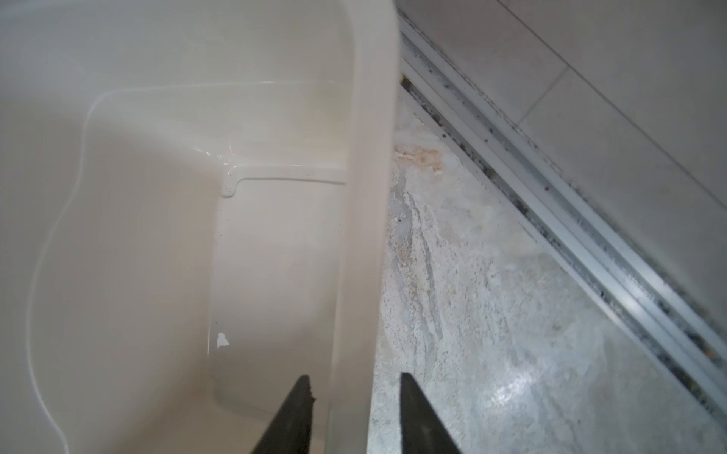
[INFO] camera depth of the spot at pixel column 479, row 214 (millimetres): 232
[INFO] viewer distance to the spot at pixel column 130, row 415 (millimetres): 229
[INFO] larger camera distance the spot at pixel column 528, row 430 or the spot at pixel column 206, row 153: spot at pixel column 206, row 153
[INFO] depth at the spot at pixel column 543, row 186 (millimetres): 239
